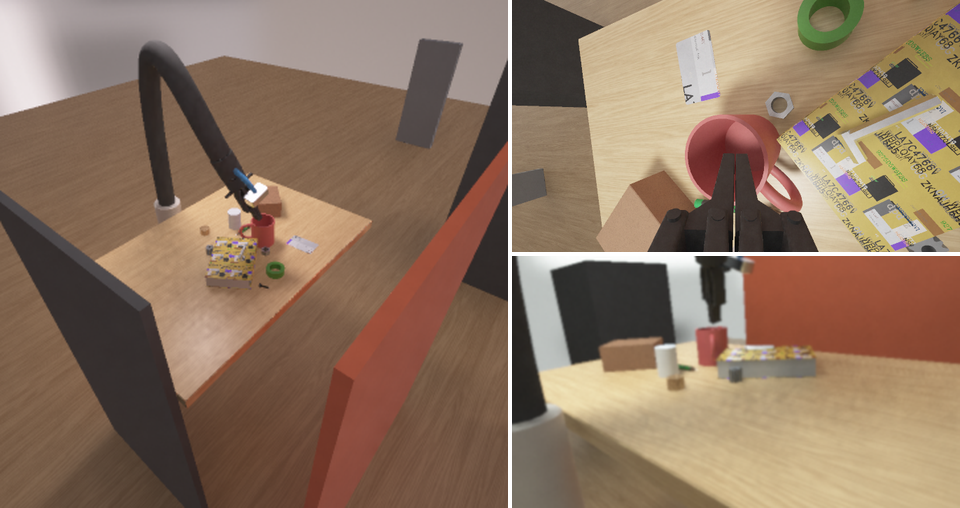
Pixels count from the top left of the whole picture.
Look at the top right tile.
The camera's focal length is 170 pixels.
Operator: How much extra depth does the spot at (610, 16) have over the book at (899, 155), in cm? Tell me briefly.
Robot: 128.9 centimetres farther.
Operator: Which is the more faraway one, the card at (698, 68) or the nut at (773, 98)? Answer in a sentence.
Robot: The farther one is the card.
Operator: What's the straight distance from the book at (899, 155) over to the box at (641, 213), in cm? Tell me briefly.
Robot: About 25.6 centimetres.
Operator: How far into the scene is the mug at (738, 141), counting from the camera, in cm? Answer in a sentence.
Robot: That's 20.1 centimetres.
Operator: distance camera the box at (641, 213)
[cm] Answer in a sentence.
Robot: The box at (641, 213) sits about 19.5 centimetres away.
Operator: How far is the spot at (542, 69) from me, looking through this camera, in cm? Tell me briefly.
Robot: Looks like 89.8 centimetres.
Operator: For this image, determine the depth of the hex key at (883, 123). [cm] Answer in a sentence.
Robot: I'd estimate 11.8 centimetres.
